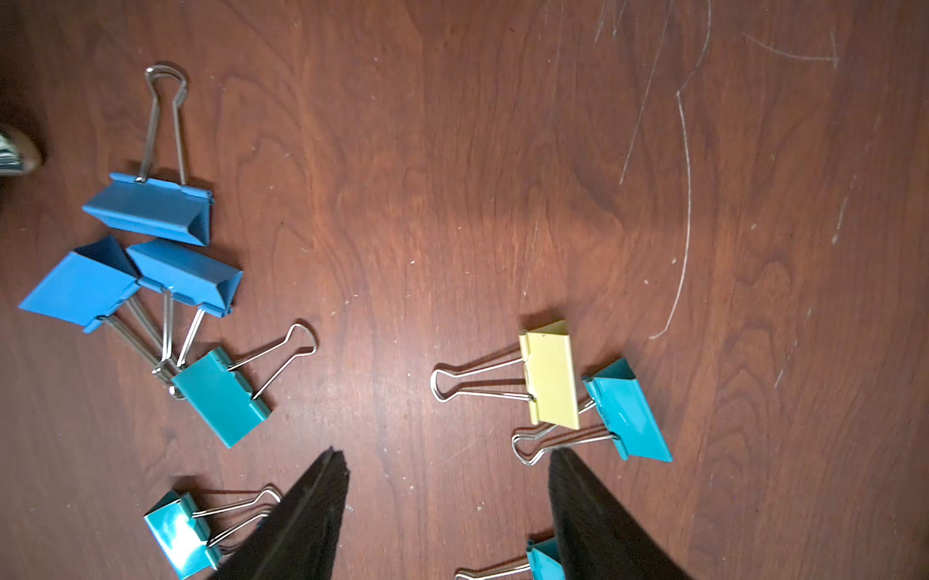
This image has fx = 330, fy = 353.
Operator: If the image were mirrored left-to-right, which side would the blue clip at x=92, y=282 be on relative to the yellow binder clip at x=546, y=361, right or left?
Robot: right
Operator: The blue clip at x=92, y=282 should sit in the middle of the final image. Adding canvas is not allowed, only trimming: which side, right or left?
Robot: right
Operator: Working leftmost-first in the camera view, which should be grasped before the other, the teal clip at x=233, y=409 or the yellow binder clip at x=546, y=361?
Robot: the teal clip
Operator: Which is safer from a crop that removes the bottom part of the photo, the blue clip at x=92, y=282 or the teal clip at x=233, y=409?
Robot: the blue clip
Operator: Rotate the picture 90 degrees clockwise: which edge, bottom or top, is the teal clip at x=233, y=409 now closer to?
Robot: top
